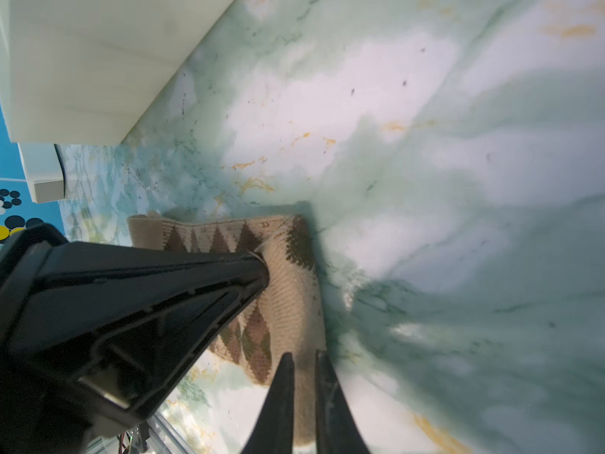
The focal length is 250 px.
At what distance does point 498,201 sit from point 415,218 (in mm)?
22

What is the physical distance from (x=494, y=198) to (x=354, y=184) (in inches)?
1.63

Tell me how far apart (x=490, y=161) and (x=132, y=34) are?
0.515ft

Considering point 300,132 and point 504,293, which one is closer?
point 504,293

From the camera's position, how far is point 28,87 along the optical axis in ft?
0.442

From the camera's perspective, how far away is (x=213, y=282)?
0.103m

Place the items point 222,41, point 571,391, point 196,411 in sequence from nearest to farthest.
point 571,391 → point 222,41 → point 196,411

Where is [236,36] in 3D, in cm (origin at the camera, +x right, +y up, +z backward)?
(-3.1, 8.5, -11.8)

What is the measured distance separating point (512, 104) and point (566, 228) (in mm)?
31

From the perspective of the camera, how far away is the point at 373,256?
9.4 centimetres

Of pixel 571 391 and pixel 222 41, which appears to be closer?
pixel 571 391

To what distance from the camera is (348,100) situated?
0.089 m

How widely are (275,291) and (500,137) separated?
3.74 inches

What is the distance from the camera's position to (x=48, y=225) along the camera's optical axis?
0.397ft

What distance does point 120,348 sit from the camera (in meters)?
0.096

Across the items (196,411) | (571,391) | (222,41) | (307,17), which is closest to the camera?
(571,391)

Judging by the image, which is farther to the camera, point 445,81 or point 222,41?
point 222,41

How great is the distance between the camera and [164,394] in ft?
0.368

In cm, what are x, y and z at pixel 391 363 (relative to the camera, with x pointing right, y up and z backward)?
(3.4, -4.8, -9.8)

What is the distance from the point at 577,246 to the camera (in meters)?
0.060

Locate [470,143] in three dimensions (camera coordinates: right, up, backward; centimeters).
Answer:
(4.6, 2.2, -7.0)

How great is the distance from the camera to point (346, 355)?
110 mm

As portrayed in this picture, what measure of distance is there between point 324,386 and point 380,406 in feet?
0.151
